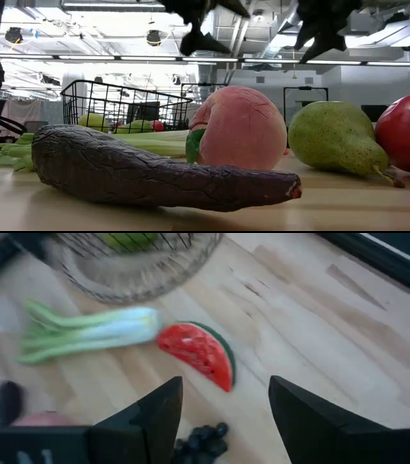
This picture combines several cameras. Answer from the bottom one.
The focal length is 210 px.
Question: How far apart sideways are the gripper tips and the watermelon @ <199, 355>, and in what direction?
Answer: 24 mm left

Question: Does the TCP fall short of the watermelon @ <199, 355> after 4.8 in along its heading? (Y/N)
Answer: Y

